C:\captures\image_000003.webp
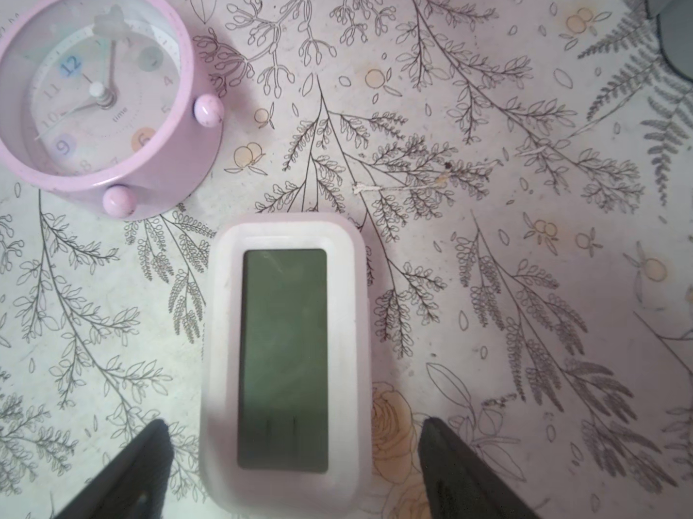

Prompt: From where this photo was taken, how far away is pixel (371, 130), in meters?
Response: 0.150 m

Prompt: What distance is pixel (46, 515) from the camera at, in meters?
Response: 0.113 m

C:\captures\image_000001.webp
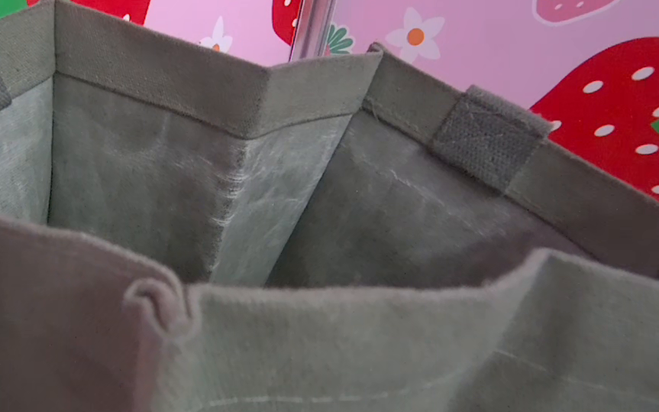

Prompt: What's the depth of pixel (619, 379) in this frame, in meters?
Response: 0.140 m

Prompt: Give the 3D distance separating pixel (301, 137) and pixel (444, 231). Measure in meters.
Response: 0.074 m

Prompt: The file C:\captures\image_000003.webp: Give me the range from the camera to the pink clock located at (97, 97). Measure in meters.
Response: 0.112 m

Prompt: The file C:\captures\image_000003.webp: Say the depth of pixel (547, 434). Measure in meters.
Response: 0.136 m

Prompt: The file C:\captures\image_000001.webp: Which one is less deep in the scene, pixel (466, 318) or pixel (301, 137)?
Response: pixel (466, 318)

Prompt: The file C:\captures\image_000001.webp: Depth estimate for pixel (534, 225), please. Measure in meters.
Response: 0.240 m

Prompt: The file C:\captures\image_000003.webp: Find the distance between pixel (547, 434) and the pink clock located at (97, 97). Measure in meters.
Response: 0.209 m

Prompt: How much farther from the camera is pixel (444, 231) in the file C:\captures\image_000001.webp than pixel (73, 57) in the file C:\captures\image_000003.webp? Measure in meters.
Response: 0.138 m

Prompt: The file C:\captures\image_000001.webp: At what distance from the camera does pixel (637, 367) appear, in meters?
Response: 0.139 m

